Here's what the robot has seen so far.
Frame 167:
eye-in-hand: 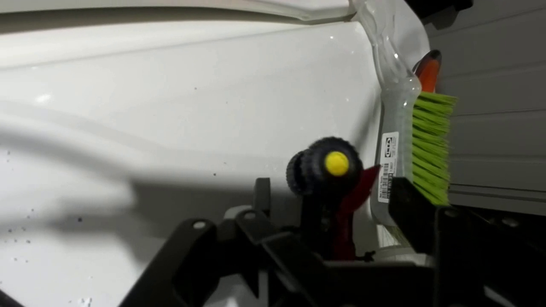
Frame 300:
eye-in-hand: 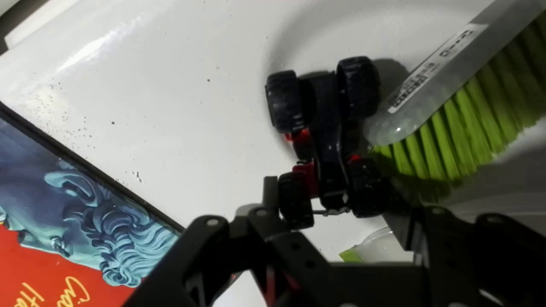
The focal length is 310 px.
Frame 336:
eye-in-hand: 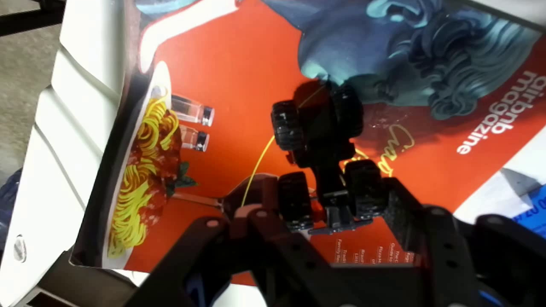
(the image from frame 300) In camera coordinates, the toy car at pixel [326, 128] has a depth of 0.163 m.
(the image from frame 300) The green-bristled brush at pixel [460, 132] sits 0.157 m from the camera.
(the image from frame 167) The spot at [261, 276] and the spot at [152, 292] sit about 0.034 m from each other.
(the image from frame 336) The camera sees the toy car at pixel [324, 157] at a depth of 0.174 m.
